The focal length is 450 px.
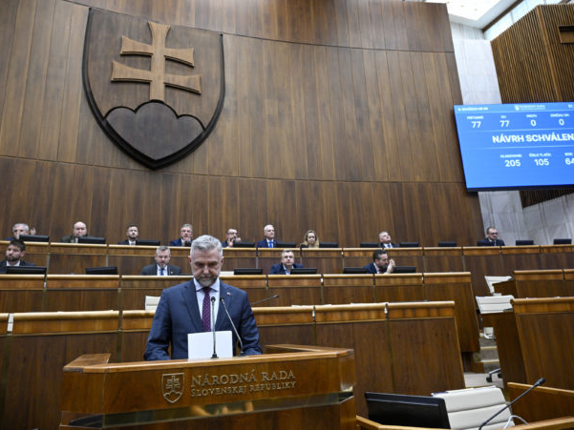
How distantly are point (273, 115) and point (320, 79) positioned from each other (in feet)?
4.01

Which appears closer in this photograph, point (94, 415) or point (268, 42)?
point (94, 415)

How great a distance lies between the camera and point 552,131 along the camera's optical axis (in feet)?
26.9

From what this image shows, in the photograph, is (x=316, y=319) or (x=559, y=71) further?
(x=559, y=71)

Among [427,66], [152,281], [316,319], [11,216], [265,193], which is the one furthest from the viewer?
[427,66]

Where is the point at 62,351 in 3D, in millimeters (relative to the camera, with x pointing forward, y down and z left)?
(2552, 782, 1285)

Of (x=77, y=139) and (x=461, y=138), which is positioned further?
(x=461, y=138)

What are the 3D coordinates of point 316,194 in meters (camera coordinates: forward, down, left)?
(7.87, -0.37, -0.52)

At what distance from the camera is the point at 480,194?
9811 millimetres

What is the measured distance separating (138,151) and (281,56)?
3.28 metres

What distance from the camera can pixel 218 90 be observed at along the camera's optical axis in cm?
755

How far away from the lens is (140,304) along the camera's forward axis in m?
3.96

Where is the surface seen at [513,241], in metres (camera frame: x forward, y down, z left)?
(9.52, 0.56, -4.75)

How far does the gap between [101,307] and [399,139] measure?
21.0ft

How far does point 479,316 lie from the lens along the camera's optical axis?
5425 mm

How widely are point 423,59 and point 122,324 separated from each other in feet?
27.0

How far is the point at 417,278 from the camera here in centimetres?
465

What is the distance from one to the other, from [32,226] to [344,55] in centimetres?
615

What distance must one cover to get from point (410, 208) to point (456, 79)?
2968 mm

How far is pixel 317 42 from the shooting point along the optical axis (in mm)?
8565

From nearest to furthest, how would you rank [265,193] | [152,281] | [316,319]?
[316,319]
[152,281]
[265,193]

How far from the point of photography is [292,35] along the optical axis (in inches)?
333

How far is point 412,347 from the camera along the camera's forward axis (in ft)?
10.3
